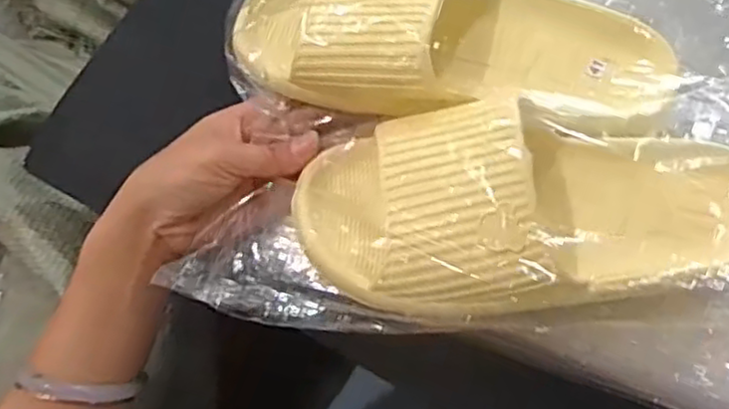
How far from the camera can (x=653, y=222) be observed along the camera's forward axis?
361mm

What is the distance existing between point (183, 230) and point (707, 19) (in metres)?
0.31

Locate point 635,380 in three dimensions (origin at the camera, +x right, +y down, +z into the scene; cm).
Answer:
(14.7, 9.5, 36.2)

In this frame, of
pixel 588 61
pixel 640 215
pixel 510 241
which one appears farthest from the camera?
pixel 588 61

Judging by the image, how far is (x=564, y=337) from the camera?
36.1cm

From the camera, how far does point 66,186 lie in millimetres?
496

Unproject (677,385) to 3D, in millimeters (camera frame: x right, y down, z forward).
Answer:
(168, 97, 355)

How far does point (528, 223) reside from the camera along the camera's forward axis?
323 mm

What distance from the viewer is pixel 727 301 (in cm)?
34.6

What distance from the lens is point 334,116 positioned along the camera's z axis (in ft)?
1.34

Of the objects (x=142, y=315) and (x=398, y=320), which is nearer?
(x=398, y=320)

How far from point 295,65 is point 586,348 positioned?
22.4 cm

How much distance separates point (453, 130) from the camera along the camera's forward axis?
350mm

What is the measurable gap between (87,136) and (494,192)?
11.79 inches

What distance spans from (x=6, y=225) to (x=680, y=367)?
1.346ft

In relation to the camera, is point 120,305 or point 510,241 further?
point 120,305

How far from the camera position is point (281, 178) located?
0.40 m

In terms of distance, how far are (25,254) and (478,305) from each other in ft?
0.94

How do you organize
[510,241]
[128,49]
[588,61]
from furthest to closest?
[128,49]
[588,61]
[510,241]

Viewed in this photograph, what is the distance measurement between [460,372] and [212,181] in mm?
370

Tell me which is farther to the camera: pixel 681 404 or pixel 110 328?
pixel 110 328

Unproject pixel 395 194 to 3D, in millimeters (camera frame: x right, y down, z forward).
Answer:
(17, -5, 353)

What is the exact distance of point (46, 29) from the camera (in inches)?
32.84
